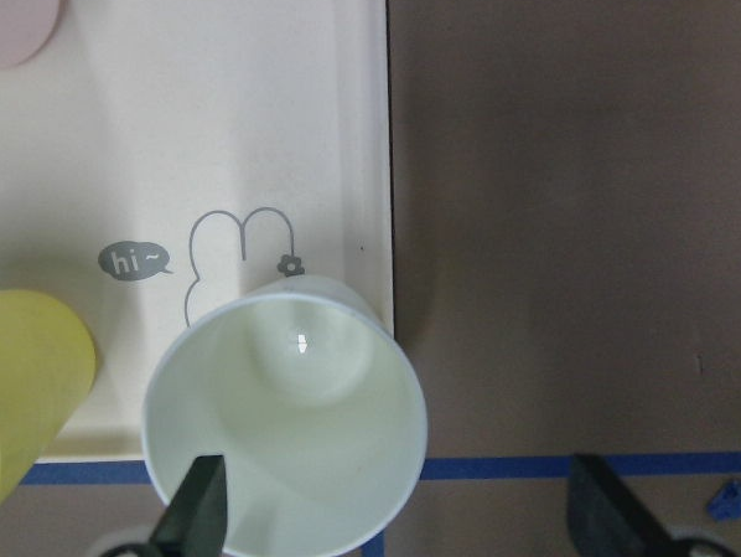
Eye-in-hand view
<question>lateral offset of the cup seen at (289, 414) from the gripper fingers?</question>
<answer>Left by 4.1 centimeters.</answer>
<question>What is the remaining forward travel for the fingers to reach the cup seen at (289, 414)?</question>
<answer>7.2 centimeters.</answer>
